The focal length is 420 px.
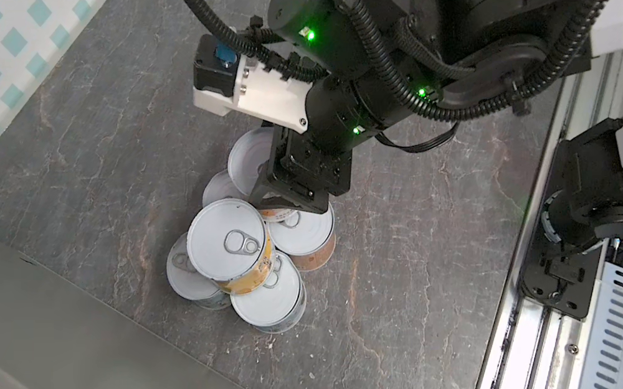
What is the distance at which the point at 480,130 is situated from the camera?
0.551m

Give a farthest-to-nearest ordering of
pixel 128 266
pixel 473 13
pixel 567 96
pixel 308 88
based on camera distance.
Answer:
pixel 567 96 → pixel 128 266 → pixel 308 88 → pixel 473 13

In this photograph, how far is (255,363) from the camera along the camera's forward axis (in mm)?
459

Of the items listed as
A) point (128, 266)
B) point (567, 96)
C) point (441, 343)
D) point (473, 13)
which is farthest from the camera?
point (567, 96)

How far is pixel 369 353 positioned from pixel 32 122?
563 millimetres

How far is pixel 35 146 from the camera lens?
59.0cm

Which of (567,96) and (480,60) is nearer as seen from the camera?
(480,60)

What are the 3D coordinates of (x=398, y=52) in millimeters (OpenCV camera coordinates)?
(48, -73, 234)

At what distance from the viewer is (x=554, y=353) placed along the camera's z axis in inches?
17.48

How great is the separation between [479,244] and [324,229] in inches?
7.41

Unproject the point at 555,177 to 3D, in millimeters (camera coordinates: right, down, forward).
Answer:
(291, -19, 508)

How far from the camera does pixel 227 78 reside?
0.299m

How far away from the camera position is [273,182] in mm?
329

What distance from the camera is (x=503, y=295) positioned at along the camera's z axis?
473 mm

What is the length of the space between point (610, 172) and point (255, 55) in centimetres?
32.0

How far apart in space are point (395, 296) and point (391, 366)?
7.1 centimetres

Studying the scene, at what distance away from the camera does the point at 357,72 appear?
244 millimetres

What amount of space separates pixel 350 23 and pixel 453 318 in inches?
13.87

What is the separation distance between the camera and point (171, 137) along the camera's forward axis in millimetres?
580

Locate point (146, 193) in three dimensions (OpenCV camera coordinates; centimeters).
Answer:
(-21.9, -0.1, 54.9)

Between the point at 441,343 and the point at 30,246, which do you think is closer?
the point at 441,343

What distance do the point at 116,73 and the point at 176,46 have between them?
98mm
